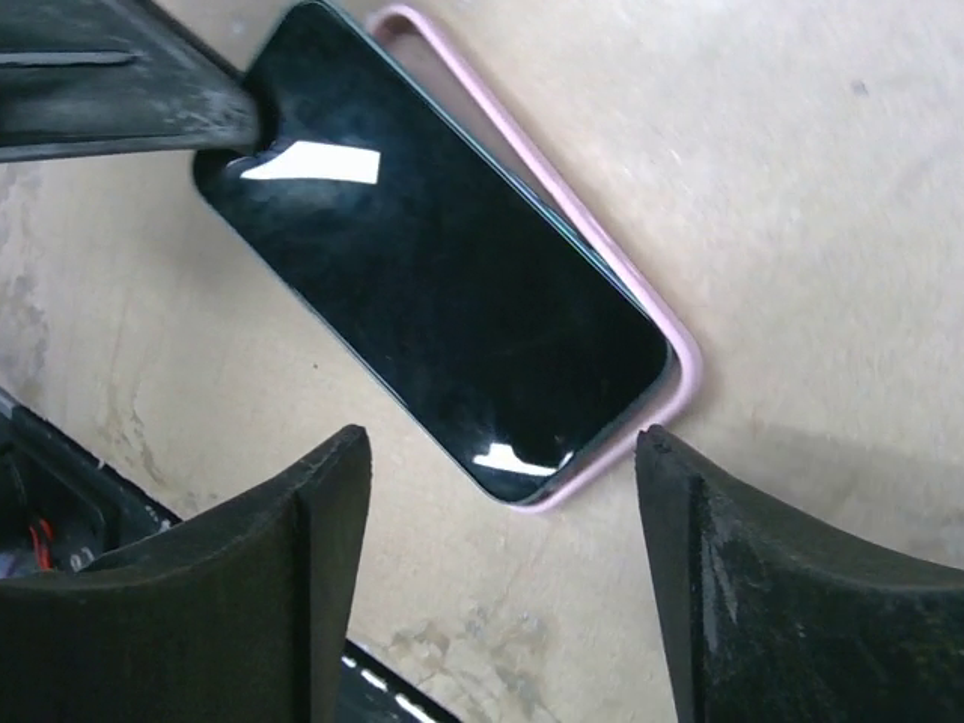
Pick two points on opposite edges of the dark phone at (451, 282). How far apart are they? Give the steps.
Actual span ≈ 14.7 cm
Edge pixels: (247, 73), (604, 439)
Apparent span = √((604 - 247)² + (439 - 73)²) = 511 px
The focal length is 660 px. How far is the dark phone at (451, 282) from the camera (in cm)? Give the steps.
Distance = focal length × actual span / apparent span = 660 × 14.7 / 511 = 19.0 cm
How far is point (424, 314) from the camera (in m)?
0.19
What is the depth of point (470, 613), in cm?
22.9
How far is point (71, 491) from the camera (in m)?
0.36
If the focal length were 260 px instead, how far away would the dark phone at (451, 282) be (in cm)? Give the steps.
Distance = focal length × actual span / apparent span = 260 × 14.7 / 511 = 7.5 cm
